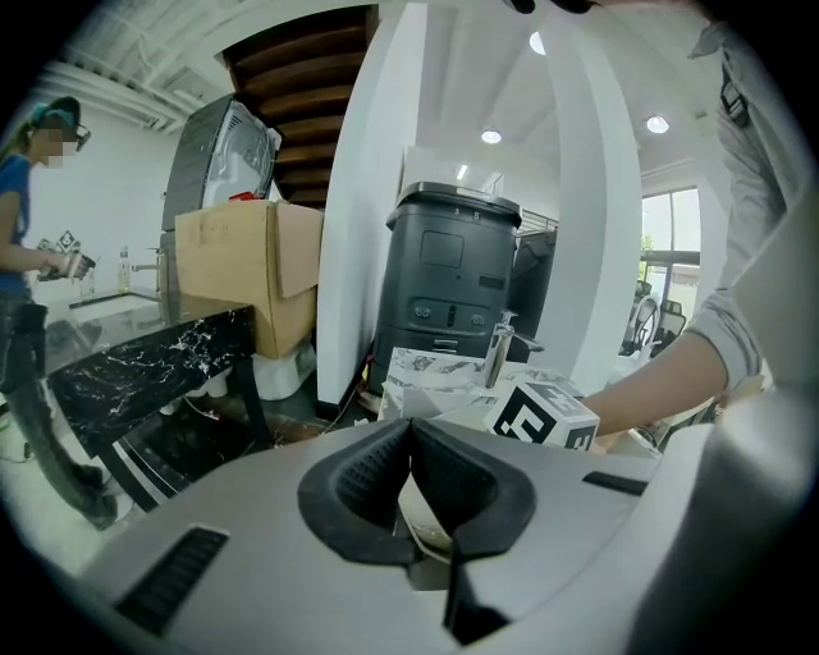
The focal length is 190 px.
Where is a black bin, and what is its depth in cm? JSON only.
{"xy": [453, 276], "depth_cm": 75.0}
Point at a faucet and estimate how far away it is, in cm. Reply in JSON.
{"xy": [495, 353], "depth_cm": 39.9}
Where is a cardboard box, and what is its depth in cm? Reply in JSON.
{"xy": [243, 276], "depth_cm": 44.7}
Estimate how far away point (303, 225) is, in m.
0.52
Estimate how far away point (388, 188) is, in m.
1.18
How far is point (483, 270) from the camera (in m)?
0.75
